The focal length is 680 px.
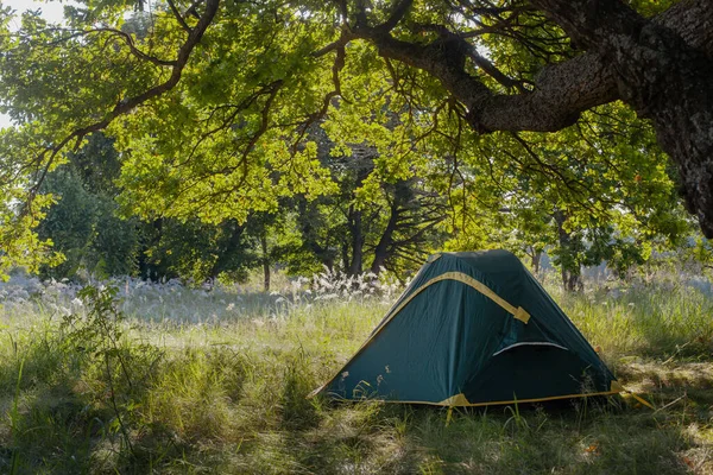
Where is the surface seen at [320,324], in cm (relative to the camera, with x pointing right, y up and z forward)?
(-49, -118, 914)

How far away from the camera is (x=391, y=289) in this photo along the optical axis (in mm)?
10852

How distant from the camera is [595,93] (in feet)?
14.3

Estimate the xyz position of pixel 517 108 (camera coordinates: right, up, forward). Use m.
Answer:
(1.24, 1.00, 5.22)

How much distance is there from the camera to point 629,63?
3748 millimetres

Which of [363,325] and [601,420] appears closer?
[601,420]

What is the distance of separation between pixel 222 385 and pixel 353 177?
13863 mm

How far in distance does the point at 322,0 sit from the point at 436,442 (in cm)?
390

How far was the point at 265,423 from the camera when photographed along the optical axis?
5520mm

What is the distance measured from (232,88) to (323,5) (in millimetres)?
1161

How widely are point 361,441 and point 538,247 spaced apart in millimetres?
6032

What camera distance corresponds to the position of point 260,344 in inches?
299

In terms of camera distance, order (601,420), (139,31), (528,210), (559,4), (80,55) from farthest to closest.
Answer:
(139,31), (528,210), (80,55), (601,420), (559,4)

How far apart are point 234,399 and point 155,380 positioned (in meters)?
0.79

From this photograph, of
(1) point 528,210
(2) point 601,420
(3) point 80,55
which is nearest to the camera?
(2) point 601,420

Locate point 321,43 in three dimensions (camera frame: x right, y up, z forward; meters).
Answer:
(-0.37, 2.06, 7.16)

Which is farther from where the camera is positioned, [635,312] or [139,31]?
[139,31]

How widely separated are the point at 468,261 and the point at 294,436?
2.32m

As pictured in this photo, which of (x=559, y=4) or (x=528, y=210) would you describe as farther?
(x=528, y=210)

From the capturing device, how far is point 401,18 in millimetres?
7113

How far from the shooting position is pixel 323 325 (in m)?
8.99

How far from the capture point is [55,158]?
7.48 metres

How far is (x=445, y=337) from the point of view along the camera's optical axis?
620cm
